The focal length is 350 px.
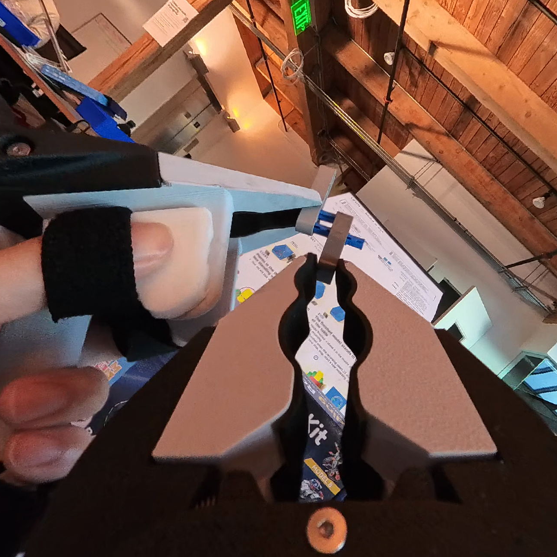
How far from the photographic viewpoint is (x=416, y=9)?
2904 millimetres

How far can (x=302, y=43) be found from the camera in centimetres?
435.0

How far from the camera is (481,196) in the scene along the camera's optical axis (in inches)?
150.56

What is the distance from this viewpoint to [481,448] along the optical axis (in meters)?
0.058

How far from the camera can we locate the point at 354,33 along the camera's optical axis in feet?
13.753

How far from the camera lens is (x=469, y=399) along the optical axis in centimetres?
6.8

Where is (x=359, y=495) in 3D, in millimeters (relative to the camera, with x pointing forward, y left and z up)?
(339, -86, -223)

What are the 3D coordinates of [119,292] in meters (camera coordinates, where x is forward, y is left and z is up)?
(0.112, 0.045, -0.004)

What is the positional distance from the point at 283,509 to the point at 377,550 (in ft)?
0.048

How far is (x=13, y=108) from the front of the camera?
300.1 centimetres

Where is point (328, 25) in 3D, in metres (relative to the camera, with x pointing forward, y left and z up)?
(4.414, -0.689, 3.166)

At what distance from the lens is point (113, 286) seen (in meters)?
0.110

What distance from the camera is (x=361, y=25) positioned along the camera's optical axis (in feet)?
13.014
